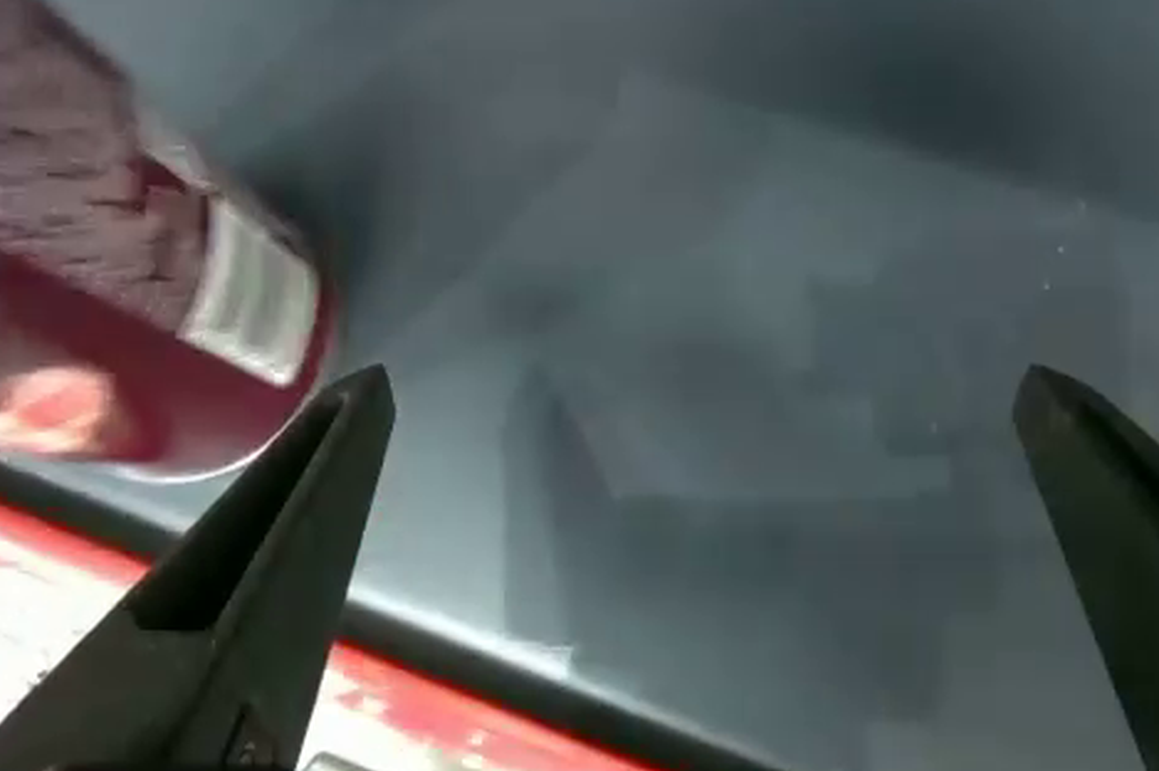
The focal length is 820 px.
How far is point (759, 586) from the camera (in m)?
0.170
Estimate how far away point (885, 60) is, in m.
0.196
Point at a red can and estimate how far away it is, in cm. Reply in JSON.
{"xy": [92, 307], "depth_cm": 12.6}
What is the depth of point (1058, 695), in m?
0.162
